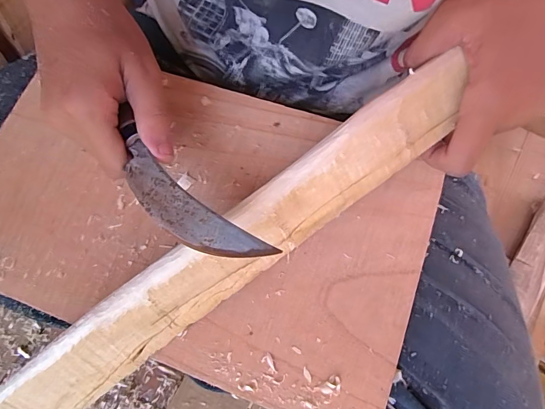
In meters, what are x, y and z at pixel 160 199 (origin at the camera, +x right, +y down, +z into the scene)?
(-0.063, -0.002, 0.206)

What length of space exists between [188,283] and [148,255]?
5.0cm

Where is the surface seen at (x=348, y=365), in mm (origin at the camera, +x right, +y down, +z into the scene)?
(45, 99, 225)

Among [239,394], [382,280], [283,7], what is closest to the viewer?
[239,394]

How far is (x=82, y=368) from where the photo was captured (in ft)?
0.67

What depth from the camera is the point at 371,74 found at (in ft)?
1.04

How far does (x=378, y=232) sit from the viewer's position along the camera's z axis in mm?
261

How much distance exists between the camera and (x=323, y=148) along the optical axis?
23.4 centimetres

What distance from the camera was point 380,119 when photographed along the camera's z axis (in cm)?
24.2

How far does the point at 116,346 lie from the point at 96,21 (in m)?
0.19

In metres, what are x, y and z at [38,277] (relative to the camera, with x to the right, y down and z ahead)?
(-0.160, 0.050, 0.240)

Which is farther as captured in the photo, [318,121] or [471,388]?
[318,121]

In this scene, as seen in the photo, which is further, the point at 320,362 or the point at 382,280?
the point at 382,280

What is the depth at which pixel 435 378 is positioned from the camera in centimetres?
23.8

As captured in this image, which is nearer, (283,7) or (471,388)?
(471,388)

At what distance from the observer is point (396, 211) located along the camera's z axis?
26.9 cm

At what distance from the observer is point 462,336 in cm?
24.9

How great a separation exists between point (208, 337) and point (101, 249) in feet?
0.32

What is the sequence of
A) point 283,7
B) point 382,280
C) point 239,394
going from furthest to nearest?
point 283,7 → point 382,280 → point 239,394

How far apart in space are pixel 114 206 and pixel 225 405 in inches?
11.22

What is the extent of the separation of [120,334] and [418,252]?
19.6cm

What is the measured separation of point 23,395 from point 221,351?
0.12m

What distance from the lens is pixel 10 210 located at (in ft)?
0.86
